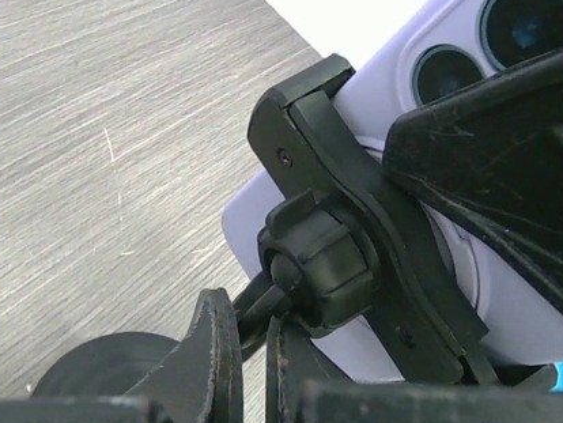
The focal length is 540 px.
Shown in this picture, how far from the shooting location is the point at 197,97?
413 millimetres

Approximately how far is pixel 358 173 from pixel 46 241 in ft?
0.80

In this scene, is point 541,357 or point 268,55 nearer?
point 541,357

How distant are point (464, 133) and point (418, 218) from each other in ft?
0.09

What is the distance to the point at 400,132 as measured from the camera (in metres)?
0.10

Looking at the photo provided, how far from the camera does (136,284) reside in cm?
31.3

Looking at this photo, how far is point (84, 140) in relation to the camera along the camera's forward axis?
0.35 metres

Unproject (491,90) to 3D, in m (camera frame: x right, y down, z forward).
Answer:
(0.033, -0.019, 0.087)

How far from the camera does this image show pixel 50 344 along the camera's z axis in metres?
0.28

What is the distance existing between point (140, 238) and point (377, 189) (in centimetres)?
24.2

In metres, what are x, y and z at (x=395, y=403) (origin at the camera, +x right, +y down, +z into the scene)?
(0.007, 0.012, 0.034)

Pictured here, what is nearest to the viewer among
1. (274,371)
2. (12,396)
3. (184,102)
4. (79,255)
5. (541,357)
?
(274,371)

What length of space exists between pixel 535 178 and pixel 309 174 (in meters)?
0.05

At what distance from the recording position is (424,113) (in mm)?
99

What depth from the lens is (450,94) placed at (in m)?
0.10

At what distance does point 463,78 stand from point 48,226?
10.75 inches

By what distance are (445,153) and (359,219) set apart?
2.4 centimetres

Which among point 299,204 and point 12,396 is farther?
point 12,396

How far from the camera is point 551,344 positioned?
0.358ft

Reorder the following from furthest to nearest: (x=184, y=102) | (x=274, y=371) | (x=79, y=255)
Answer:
1. (x=184, y=102)
2. (x=79, y=255)
3. (x=274, y=371)

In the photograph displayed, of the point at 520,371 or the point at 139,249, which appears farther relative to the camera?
the point at 139,249

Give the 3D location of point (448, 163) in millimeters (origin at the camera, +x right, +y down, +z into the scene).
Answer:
(30, -8, 98)

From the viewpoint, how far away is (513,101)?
0.275 ft
